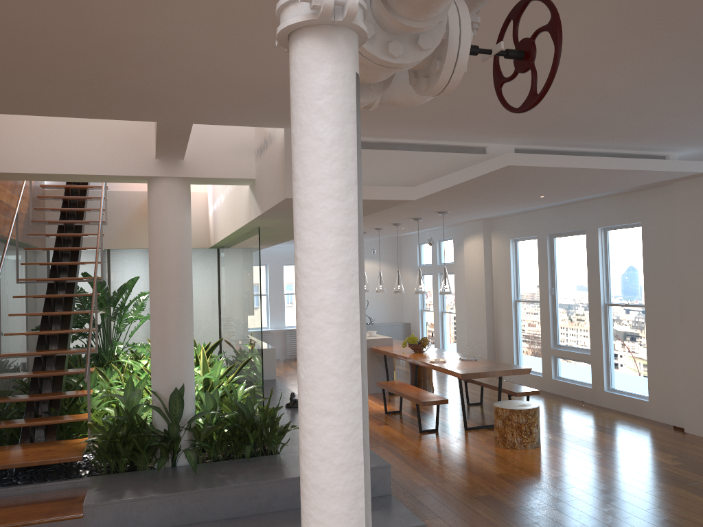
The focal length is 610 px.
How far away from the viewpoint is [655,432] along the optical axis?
6.58m

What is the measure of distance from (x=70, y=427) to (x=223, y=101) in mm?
3506

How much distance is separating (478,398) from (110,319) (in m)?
5.08

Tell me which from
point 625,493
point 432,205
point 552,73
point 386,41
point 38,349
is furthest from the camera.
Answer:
point 432,205

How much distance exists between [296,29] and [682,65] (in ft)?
8.60

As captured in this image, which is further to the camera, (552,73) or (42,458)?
(42,458)

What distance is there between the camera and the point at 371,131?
396cm

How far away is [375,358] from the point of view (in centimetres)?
932

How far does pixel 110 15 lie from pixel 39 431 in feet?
13.1

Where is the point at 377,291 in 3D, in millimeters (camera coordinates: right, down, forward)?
(392, 434, 9271)

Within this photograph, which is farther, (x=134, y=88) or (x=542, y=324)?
(x=542, y=324)

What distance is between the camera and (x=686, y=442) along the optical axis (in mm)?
6176

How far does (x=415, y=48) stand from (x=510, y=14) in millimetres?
441

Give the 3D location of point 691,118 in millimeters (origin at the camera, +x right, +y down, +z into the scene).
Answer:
(2155, -920, 3856)

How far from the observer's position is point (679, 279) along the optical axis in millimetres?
6595

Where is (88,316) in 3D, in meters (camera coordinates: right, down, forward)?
(-3.28, 0.66, 7.58)

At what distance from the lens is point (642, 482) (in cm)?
505

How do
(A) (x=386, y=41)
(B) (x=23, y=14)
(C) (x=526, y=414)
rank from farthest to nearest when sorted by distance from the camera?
(C) (x=526, y=414) → (B) (x=23, y=14) → (A) (x=386, y=41)

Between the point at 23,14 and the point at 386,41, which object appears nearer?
the point at 386,41

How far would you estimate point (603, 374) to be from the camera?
7918 mm

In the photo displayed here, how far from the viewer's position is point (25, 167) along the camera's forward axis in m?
4.36

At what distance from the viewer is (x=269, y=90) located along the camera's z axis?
10.0 ft

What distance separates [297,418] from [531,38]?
17.1 ft
